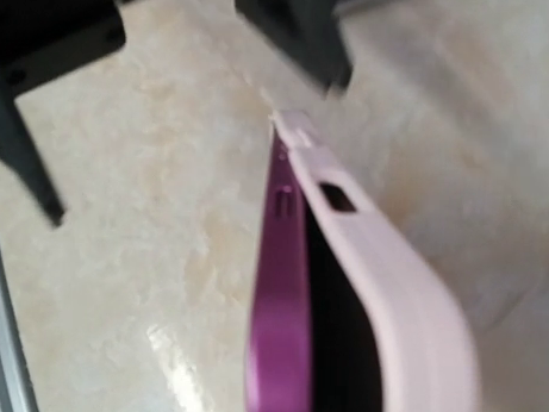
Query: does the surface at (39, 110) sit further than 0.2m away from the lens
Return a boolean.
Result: True
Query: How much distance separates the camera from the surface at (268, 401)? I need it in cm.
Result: 7
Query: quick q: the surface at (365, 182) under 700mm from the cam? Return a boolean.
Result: True
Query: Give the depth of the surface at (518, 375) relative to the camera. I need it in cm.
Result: 23
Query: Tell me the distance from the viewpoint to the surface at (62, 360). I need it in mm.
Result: 309
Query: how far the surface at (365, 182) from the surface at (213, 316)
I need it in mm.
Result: 97
